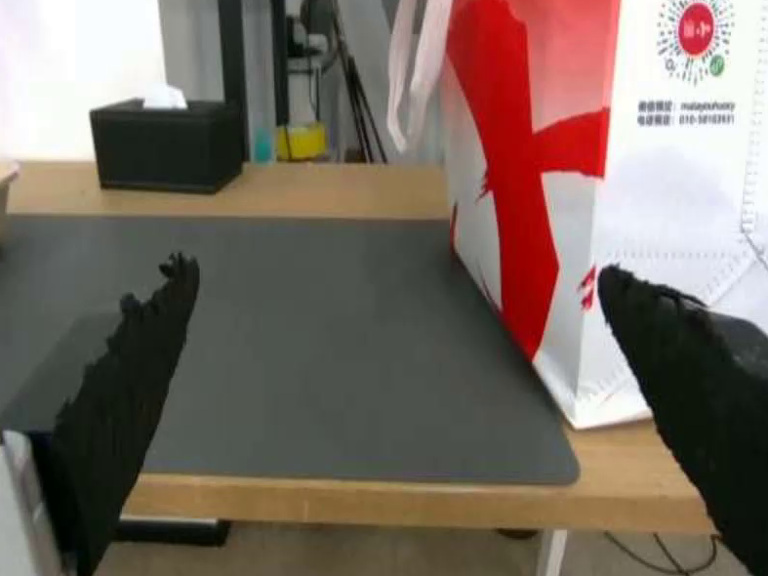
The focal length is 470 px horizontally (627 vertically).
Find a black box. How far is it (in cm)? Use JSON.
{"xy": [188, 150], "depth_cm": 72.3}
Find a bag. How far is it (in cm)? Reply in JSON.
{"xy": [627, 69], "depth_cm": 27.0}
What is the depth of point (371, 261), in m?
0.542
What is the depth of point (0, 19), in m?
0.856
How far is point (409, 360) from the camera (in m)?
0.396
